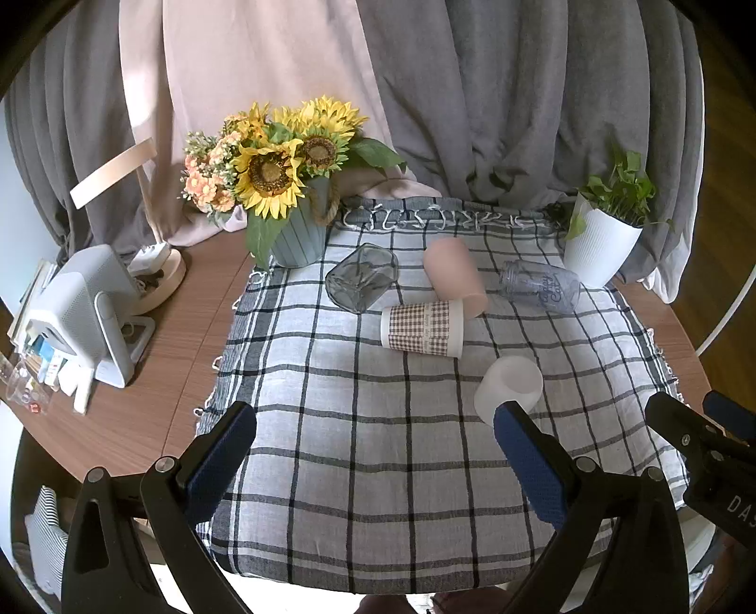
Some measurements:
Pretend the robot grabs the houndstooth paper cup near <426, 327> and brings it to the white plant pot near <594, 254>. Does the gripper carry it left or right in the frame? Right.
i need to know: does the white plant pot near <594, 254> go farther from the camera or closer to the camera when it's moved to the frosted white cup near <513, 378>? Closer.
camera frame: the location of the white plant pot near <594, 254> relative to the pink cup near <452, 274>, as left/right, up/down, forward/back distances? Right by 281 mm, up by 54 mm, forward by 20 mm.
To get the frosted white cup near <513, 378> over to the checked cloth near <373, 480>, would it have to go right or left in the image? Left.
